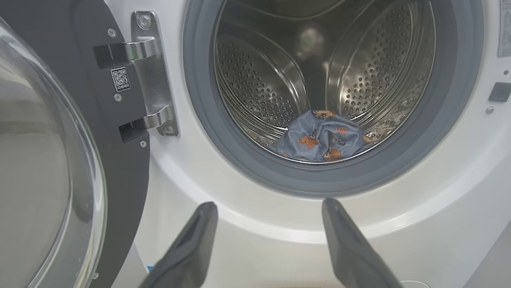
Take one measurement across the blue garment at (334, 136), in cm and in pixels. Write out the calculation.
Actual size ≈ 13.8 cm
Edges: (282, 136), (365, 136)
Size in pixels = 365 − 282 = 83 px
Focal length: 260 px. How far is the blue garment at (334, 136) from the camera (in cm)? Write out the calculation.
Distance = focal length × actual size ÷ size in pixels = 260 × 13.8 ÷ 83 = 43.2 cm
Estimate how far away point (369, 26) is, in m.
0.536
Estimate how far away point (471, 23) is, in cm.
25.1
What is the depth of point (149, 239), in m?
0.409
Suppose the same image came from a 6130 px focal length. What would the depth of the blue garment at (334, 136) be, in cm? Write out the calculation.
Distance = focal length × actual size ÷ size in pixels = 6130 × 13.8 ÷ 83 = 1019.2 cm
